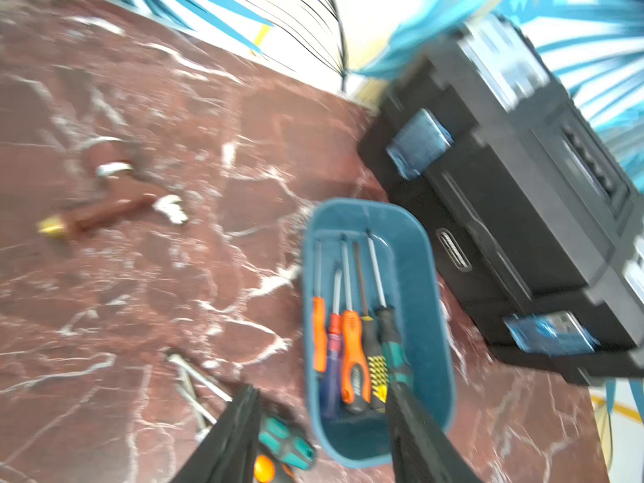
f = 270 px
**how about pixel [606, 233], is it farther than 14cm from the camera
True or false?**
True

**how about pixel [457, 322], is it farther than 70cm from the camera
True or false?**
False

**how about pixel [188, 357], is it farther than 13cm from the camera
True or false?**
True

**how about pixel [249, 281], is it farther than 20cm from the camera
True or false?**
True

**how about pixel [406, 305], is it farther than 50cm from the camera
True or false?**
False

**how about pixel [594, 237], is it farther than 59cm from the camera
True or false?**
False

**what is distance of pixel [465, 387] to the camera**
37.8cm

